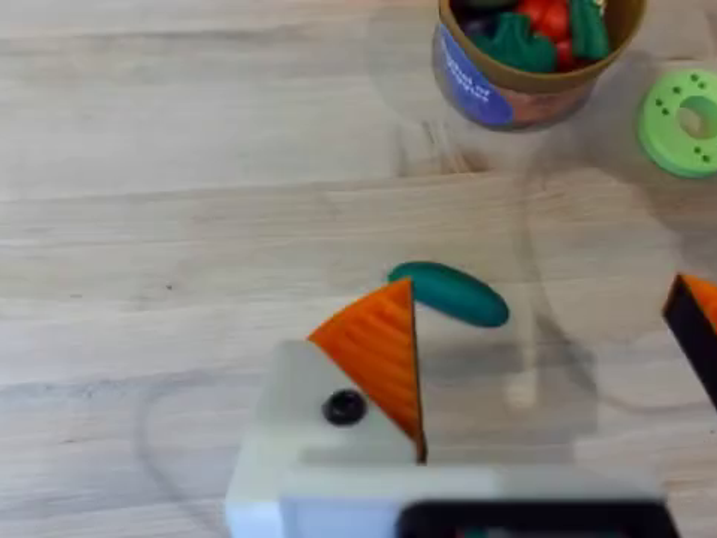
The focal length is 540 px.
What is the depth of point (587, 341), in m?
0.41
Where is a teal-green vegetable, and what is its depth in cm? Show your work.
Pixel: (448, 293)
Opposite edges: (395, 267), (508, 317)
Size in the image = √((508 − 395)² + (317 − 267)²) = 124 px
Actual size ≈ 9.0 cm
Distance = focal length × actual size / size in the image = 540 × 9.0 / 124 = 39.2 cm
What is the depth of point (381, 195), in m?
0.43
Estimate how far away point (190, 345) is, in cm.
39.9
